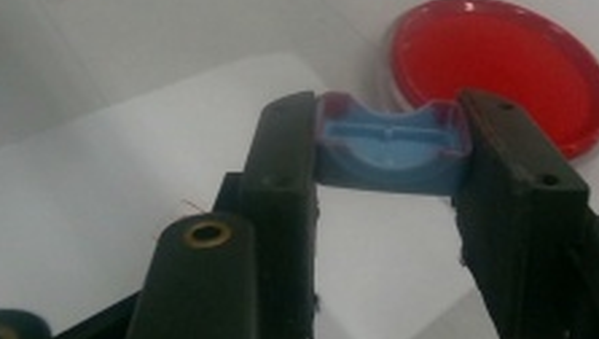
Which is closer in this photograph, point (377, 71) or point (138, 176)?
point (138, 176)

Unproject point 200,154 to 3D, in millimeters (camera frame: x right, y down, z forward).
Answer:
(-28, -5, 169)

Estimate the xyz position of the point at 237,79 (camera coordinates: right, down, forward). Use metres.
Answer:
(-0.020, -0.029, 0.189)

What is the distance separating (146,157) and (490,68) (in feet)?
0.370

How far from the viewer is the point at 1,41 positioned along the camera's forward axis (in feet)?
0.613

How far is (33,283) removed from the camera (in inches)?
5.58

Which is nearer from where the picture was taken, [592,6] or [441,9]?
[441,9]

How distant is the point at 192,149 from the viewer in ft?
0.558

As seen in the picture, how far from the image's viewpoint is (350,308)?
14.7cm

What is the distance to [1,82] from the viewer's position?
0.580 ft

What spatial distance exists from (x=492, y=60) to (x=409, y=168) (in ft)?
0.410

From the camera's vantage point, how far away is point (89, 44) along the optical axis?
0.191 meters

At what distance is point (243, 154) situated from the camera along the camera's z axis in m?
0.171

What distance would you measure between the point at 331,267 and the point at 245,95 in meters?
0.063

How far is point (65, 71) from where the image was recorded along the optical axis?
0.599ft

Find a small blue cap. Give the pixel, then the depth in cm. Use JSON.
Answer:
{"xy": [390, 146], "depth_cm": 8.3}

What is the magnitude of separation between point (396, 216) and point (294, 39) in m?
0.077

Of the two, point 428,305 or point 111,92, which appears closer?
point 428,305
